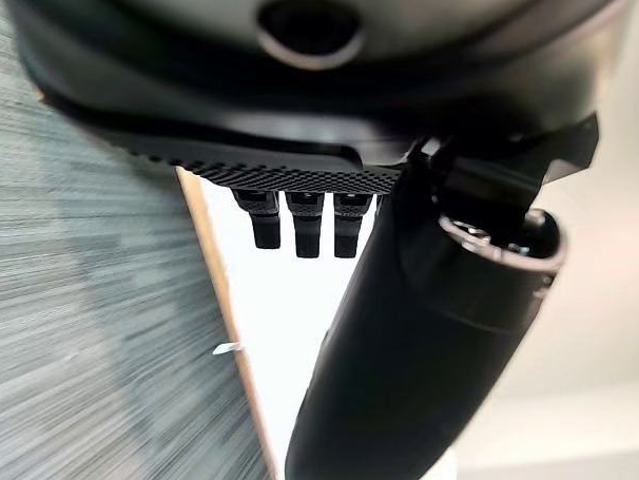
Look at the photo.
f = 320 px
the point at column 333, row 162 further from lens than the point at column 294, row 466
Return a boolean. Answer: false
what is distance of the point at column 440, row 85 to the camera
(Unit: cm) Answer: approximately 4.9 cm
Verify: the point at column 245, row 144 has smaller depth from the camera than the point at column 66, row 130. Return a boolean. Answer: true
